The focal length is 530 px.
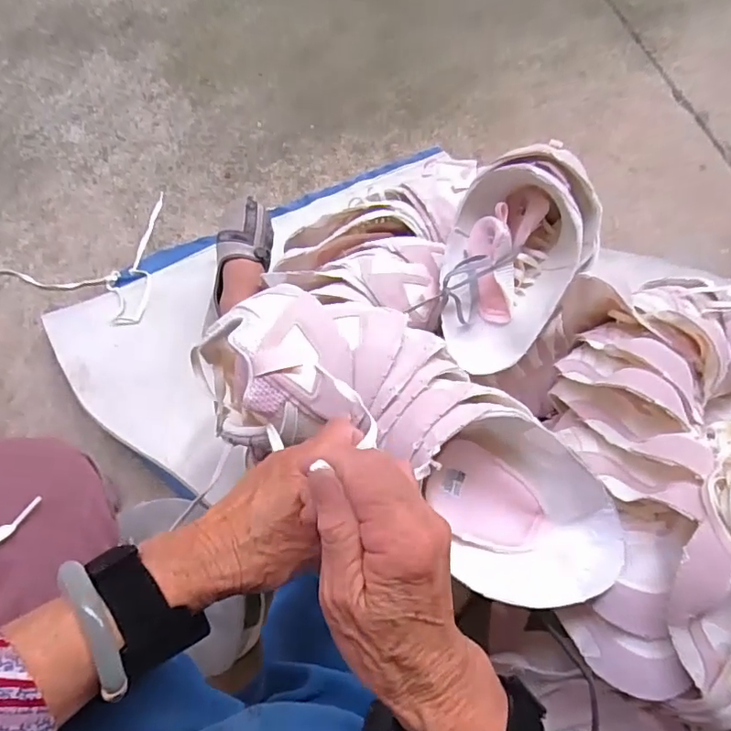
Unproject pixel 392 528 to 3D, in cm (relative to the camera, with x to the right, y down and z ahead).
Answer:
(1.1, 6.9, 22.6)

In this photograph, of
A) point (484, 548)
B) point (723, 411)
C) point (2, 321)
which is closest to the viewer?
point (484, 548)

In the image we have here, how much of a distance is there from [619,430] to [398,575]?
1.297 ft

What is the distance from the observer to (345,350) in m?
0.42

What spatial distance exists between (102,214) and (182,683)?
83.7 cm

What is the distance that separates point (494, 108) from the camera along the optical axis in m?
1.08

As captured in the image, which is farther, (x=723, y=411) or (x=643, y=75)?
(x=643, y=75)

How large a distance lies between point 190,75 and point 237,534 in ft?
3.62

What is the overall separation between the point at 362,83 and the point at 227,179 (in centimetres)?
34.2

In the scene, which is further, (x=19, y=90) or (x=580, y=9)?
(x=580, y=9)

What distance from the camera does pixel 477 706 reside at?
238 mm

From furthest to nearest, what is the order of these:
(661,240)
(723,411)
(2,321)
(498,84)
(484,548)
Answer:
(498,84), (661,240), (2,321), (723,411), (484,548)

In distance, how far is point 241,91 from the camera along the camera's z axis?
1078mm

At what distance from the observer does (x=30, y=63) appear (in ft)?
3.62

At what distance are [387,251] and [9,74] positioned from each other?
0.95 m

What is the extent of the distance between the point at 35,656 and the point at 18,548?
4.47 inches

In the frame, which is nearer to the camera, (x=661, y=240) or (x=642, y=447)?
(x=642, y=447)

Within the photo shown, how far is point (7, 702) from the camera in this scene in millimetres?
204

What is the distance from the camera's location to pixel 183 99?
1061mm

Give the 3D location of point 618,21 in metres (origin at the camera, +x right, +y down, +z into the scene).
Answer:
(0.571, -0.775, 1.198)

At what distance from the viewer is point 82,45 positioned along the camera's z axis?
1.13 metres

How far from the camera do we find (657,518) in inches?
20.14

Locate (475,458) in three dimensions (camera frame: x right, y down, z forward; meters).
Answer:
(0.102, 0.086, 0.491)
